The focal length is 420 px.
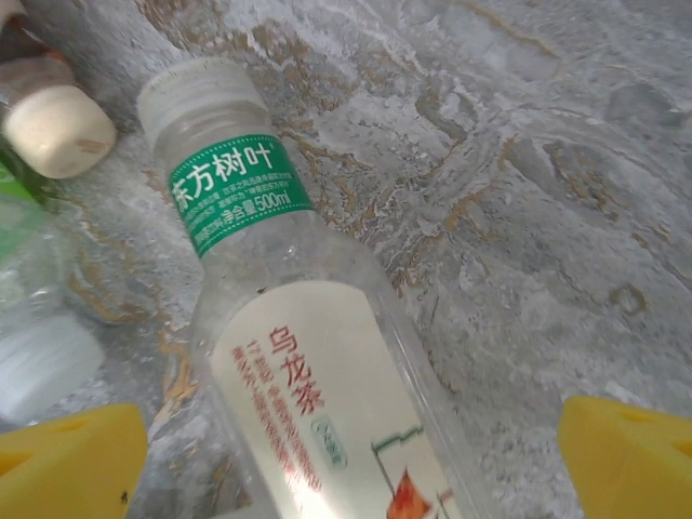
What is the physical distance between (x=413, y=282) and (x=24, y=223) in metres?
0.160

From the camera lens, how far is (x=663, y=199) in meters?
0.168

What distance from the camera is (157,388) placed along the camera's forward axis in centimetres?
16.6

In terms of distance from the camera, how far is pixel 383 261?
168 millimetres

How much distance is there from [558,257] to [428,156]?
66 millimetres

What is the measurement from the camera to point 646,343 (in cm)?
16.4

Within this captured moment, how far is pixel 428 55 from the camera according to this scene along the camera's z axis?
17.3 cm

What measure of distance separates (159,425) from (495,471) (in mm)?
132

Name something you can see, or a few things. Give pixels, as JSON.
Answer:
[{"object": "oolong tea bottle", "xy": [297, 368]}]

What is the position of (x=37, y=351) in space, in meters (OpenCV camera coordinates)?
(-0.093, 0.028, 0.125)

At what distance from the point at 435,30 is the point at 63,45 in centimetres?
15.6

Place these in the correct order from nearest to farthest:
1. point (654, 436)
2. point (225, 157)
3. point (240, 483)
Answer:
point (654, 436)
point (225, 157)
point (240, 483)

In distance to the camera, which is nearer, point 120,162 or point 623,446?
point 623,446

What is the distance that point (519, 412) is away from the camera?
0.535 feet

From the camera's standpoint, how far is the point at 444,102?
0.564 ft

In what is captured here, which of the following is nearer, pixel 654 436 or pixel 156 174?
pixel 654 436

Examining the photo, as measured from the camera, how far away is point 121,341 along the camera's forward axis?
0.549 feet

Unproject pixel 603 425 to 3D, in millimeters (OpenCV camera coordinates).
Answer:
(48, 31, 78)
